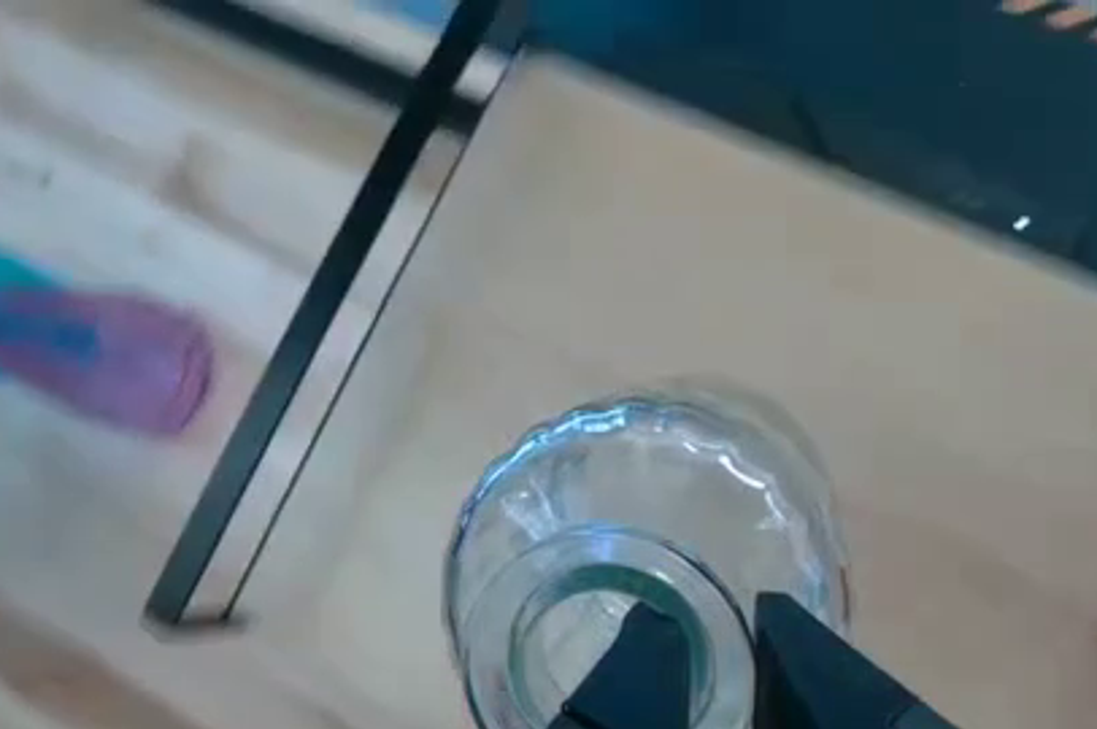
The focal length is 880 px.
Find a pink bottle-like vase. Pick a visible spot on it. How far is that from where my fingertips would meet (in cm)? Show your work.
Where the fingertips would meet: at (715, 636), depth ≈ 10.9 cm
Pink bottle-like vase: at (106, 349), depth ≈ 40.1 cm
Forward = object depth − fingertip depth = 40.1 − 10.9 = 29.2 cm
Right of the fingertips ≈ -25.2 cm
Down from the fingertips ≈ -8.2 cm
Total distance = √(forward² + right² + down²) = √(29.2² + (-25.2)² + (-8.2)²) = 39.4 cm
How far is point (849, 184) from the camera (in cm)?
24.3
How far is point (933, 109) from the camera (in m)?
1.078
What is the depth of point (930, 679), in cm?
22.7
